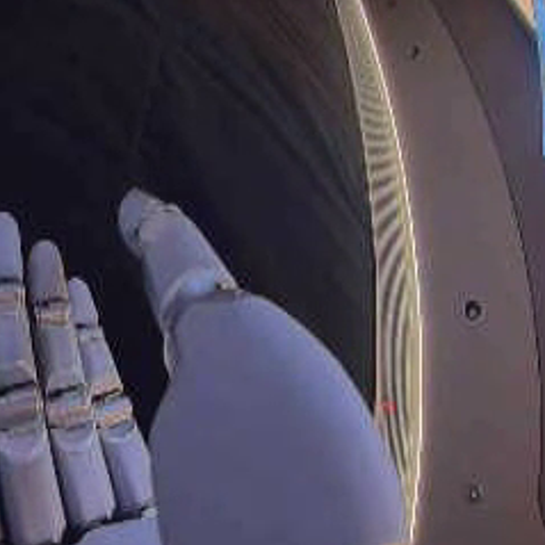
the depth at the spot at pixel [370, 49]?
The distance between the camera and the spot at pixel [370, 49] comes out to 7.1 feet.

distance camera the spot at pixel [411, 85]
From where the picture was taken, the spot at pixel [411, 85] is about 6.4 feet away.

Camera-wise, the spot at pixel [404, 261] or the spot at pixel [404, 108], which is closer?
Checking the spot at pixel [404, 261] against the spot at pixel [404, 108], the one with less depth is the spot at pixel [404, 261].

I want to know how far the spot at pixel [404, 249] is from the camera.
The spot at pixel [404, 249] has a depth from the camera of 5.5 feet.

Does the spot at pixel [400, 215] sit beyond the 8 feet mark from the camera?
no

